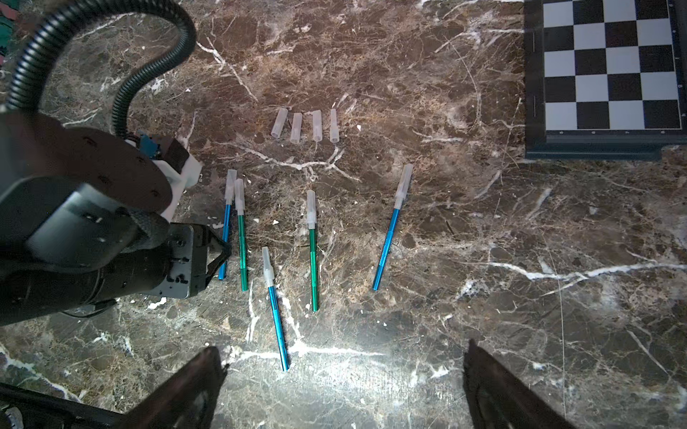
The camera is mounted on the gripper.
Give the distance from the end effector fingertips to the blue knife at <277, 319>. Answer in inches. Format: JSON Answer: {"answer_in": 9}
